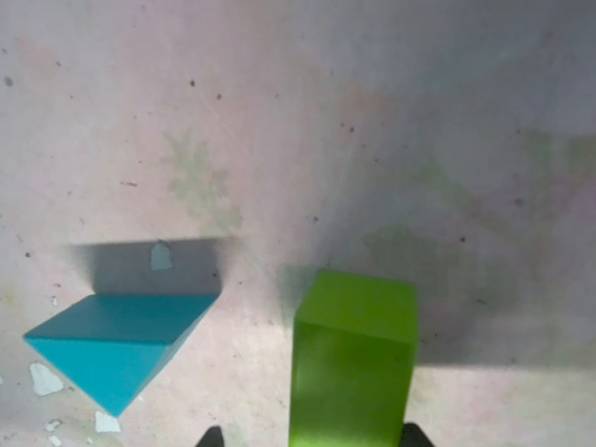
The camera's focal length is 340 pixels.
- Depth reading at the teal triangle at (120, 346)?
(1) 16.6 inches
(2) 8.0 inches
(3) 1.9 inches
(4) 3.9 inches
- (4) 3.9 inches
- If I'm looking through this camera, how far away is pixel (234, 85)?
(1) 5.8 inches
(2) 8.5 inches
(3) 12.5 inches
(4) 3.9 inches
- (4) 3.9 inches
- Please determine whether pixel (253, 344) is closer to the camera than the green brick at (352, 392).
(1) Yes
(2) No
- (2) No
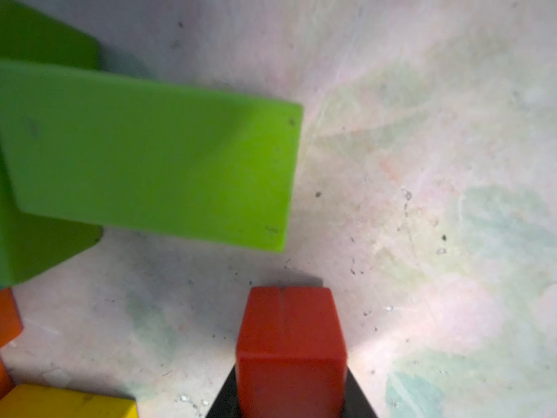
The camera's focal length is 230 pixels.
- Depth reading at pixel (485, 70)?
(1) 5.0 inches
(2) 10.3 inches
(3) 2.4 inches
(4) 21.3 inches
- (3) 2.4 inches
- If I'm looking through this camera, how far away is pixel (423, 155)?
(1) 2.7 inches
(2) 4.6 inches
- (1) 2.7 inches
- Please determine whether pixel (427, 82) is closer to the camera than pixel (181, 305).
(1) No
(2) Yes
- (2) Yes
